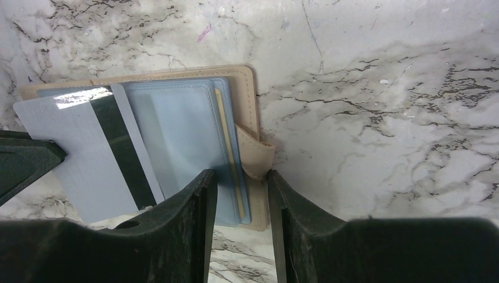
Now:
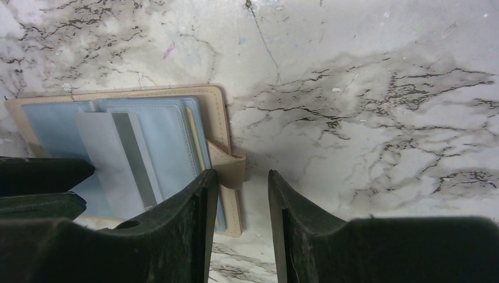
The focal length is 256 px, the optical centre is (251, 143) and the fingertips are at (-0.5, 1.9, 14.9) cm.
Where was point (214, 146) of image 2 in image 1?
[243, 131]
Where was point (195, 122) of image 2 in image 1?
[223, 104]
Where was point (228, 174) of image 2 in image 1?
[254, 163]
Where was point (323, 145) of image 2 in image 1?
[363, 142]
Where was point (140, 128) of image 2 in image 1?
[164, 110]
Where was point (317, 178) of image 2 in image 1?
[352, 177]
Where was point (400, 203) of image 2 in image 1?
[443, 209]
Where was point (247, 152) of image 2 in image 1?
[278, 146]
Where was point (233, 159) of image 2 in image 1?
[262, 146]
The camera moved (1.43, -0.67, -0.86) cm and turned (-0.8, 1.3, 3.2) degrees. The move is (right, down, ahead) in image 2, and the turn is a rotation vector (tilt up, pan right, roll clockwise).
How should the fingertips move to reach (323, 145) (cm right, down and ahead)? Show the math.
Same point in image 1: (363, 142)
Lens distortion: small
With the camera's turn undone = (363, 142) rotated by (0.8, -1.3, -3.2) degrees = (356, 132)
Parallax in x = 356 - 323 = 33 px
Pixels from centre = 356 - 251 = 105 px
Depth = (focal length * move right - pixels from centre * move ahead) / parallax = (256 * 1.43 - 105 * (-0.86)) / 33 = (366.08 - (-90.3)) / 33 = 456.38 / 33 = 13.8 cm
Right of the camera = (x - centre x) * depth / focal length = (323 - 251) * 13.8 / 256 = 3.9 cm
Down from the camera = (y - centre y) * depth / focal length = (145 - 143) * 13.8 / 256 = 0.1 cm
From the fingertips = (right, down, depth) - fingertips = (3.9, 0.1, 13.8) - (-0.5, 1.9, 14.9) = (4.4, -1.8, -1.1) cm
If I closed now, would that point be between the fingertips? no
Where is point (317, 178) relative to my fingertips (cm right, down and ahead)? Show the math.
Same point in image 1: (352, 177)
Lens distortion: small
With the camera's turn undone = (352, 177) rotated by (0.8, -1.3, -3.2) degrees = (347, 168)
Parallax in x = 347 - 317 = 30 px
Pixels from centre = 347 - 251 = 96 px
Depth = (focal length * move right - pixels from centre * move ahead) / parallax = (256 * 1.43 - 96 * (-0.86)) / 30 = (366.08 - (-82.56)) / 30 = 448.64 / 30 = 15.0 cm
Right of the camera = (x - centre x) * depth / focal length = (317 - 251) * 15.0 / 256 = 3.9 cm
Down from the camera = (y - centre y) * depth / focal length = (178 - 143) * 15.0 / 256 = 2.1 cm
From the fingertips = (right, down, depth) - fingertips = (3.9, 2.1, 15.0) - (-0.5, 1.9, 14.9) = (4.4, 0.2, 0.1) cm
If I closed now, would that point be between the fingertips? maybe
